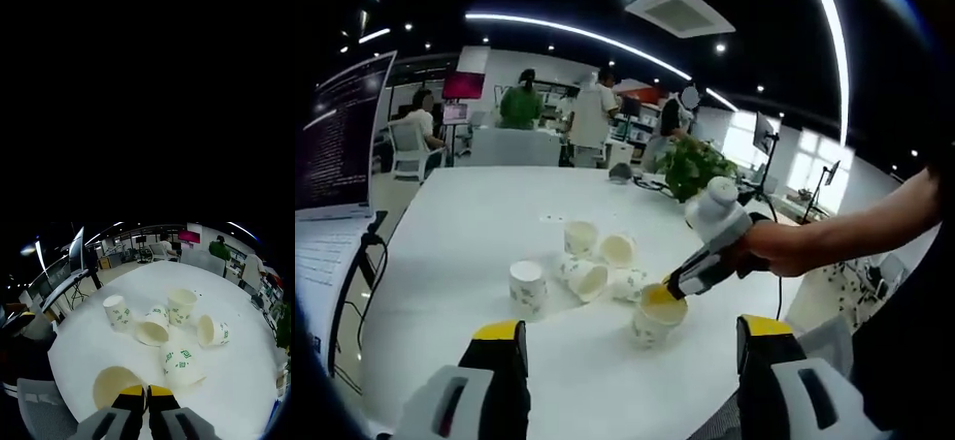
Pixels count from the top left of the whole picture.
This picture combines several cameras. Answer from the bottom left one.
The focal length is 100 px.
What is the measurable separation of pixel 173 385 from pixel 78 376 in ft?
0.758

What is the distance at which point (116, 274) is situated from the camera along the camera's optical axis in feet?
8.553

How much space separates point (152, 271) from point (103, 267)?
4.690m

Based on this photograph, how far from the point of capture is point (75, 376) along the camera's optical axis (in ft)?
0.644

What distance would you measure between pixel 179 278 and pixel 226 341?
0.441m

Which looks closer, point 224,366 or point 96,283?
point 224,366

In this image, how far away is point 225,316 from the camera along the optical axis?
0.263 meters

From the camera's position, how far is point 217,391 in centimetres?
14.4

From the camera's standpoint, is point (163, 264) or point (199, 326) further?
point (163, 264)

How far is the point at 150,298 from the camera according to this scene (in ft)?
1.098

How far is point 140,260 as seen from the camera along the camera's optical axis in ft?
10.540

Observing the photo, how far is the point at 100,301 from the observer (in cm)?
37.2

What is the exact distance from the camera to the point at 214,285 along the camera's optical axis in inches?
16.15

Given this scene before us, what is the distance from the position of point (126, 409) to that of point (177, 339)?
200 millimetres

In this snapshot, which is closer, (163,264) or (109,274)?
(163,264)

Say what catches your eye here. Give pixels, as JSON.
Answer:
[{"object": "cup", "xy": [116, 386]}]

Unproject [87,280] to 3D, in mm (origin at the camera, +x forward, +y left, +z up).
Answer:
(3063, 2567, 2579)

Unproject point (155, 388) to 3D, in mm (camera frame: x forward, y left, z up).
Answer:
(102, -12, -59)
